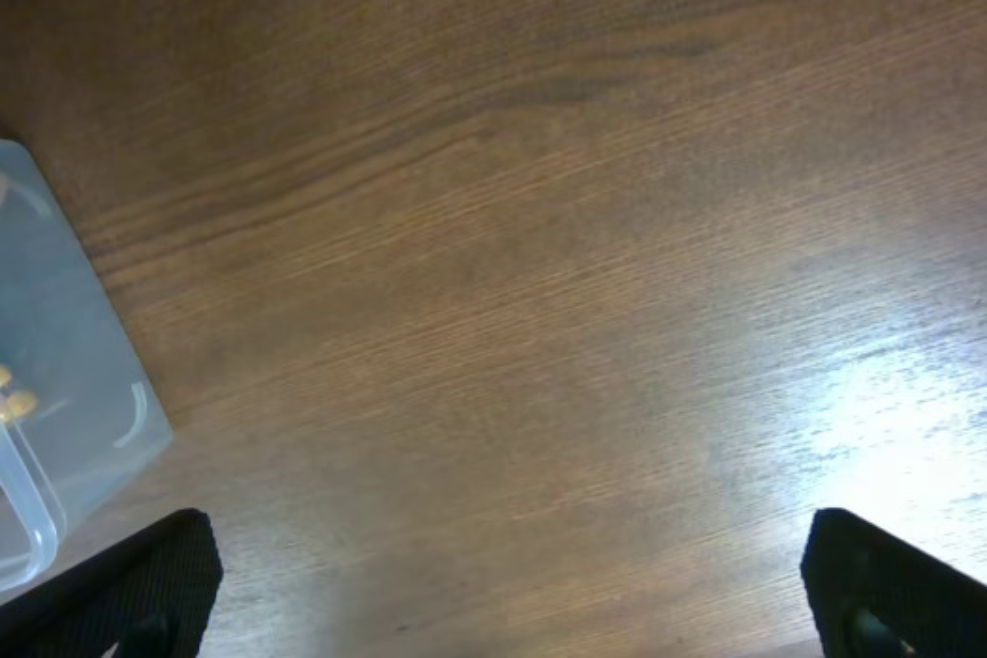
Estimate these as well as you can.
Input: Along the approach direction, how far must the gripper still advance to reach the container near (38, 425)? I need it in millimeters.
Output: Close to 122 millimeters.
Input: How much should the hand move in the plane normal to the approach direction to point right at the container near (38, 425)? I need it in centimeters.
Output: Move 18.0 centimeters to the left and 6.4 centimeters down.
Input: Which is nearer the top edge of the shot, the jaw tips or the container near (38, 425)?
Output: The container near (38, 425) is nearer the top of the shot than the jaw tips.
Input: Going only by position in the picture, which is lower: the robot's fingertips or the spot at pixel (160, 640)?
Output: The spot at pixel (160, 640) is lower in the picture.
